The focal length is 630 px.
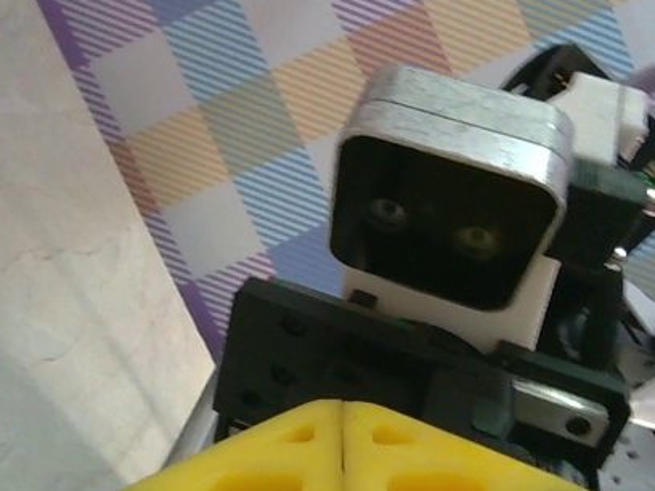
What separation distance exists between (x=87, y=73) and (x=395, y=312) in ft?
1.986

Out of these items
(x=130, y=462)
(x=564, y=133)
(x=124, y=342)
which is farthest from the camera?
(x=124, y=342)

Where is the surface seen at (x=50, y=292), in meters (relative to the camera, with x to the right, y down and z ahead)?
(-0.183, 0.031, 0.421)

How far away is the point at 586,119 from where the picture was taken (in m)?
0.130

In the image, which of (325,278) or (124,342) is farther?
(325,278)

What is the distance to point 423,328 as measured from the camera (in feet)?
0.516

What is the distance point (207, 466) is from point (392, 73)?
0.253ft

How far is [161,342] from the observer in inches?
21.46

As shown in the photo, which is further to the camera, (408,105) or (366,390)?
(366,390)

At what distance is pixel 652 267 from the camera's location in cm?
68.5

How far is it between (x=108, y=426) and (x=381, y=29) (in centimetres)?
45.3

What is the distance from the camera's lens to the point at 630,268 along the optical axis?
2.250 feet

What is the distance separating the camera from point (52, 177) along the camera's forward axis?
47.8 centimetres

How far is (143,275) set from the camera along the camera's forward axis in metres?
0.564

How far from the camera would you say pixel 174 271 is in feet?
2.333

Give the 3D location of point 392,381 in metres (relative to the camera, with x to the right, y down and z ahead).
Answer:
(0.015, 0.032, 0.150)

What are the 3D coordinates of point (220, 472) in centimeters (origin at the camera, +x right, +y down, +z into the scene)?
(-1.2, 2.5, 7.2)

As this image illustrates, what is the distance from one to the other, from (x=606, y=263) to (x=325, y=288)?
1.926 feet

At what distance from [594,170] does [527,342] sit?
0.057 meters

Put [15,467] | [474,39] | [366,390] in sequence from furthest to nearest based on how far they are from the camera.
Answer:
[474,39] → [15,467] → [366,390]

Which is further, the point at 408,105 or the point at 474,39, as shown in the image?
the point at 474,39

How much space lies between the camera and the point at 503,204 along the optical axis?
4.37 inches
